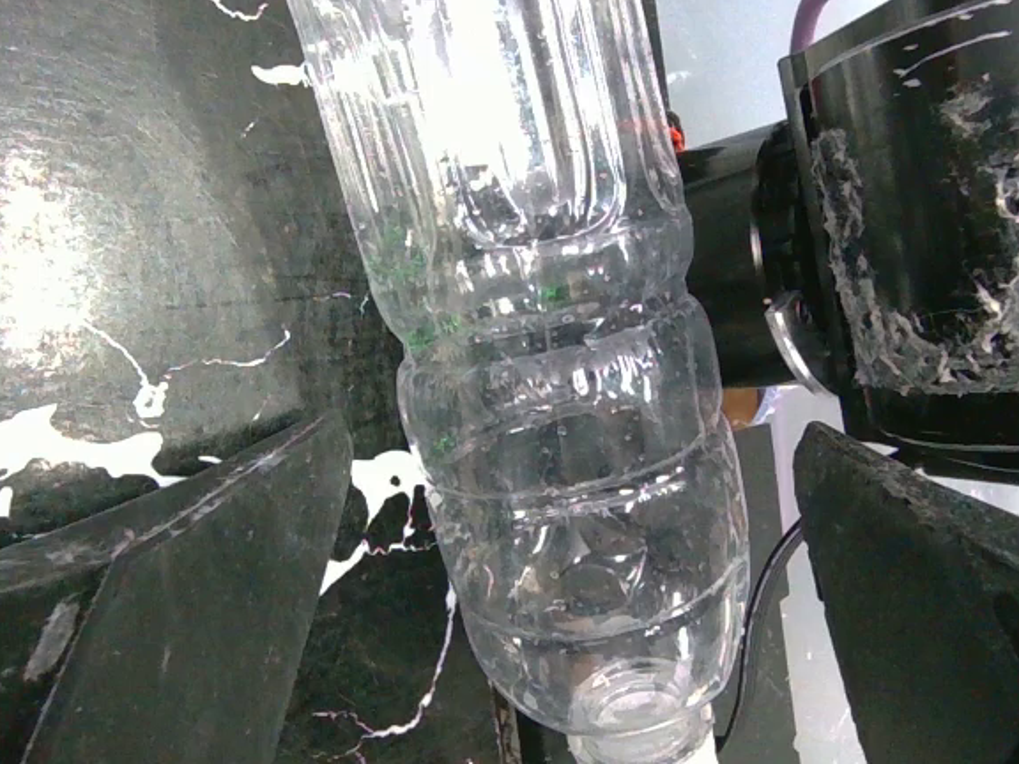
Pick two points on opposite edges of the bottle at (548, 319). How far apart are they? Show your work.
Real size ≈ 5.0 cm
Opposite edges: (406, 359), (682, 283)
Size in the image = √((682 − 406)² + (359 − 283)²) = 286 px
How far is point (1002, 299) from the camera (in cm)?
11.5
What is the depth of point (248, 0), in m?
0.148
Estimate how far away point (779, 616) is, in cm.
27.6
